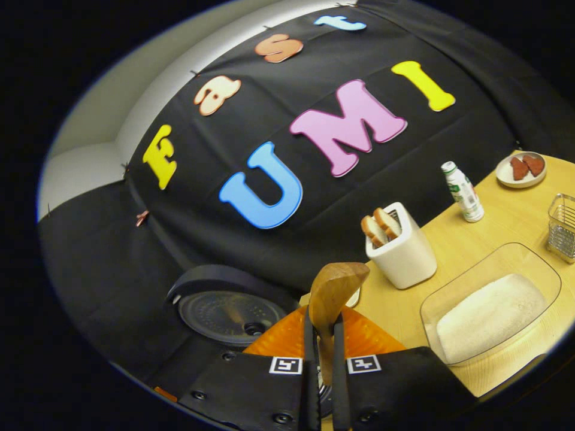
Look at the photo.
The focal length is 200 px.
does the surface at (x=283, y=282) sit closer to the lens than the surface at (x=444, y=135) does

no

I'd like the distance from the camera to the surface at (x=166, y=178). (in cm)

84

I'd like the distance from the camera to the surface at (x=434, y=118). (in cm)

49

